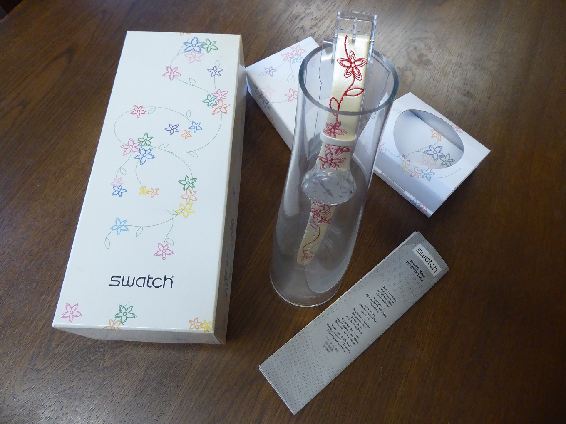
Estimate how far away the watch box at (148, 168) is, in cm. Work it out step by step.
Edge pixels: (168, 33), (138, 340)
Real size ≈ 28.5 cm
Size in the image = sqrt((168 - 138)^2 + (340 - 33)^2) = 308 px
Focal length ≈ 410 px
Distance from the camera = focal length * real size / size in the image = 410 * 28.5 / 308 = 37.9 cm
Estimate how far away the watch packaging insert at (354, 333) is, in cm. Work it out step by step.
Edge pixels: (274, 390), (437, 251)
Real size ≈ 18.6 cm
Size in the image = sqrt((437 - 274)^2 + (390 - 251)^2) = 214 px
Distance from the camera = focal length * real size / size in the image = 410 * 18.6 / 214 = 35.6 cm
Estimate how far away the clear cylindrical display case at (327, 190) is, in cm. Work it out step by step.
Edge pixels: (359, 57), (314, 306)
Real size ≈ 17.3 cm
Size in the image = sqrt((359 - 314)^2 + (306 - 57)^2) = 253 px
Distance from the camera = focal length * real size / size in the image = 410 * 17.3 / 253 = 28.0 cm
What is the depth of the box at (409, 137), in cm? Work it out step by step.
Edge pixels: (251, 64), (461, 183)
Real size ≈ 29.0 cm
Size in the image = sqrt((461 - 251)^2 + (183 - 64)^2) = 241 px
Distance from the camera = focal length * real size / size in the image = 410 * 29.0 / 241 = 49.3 cm
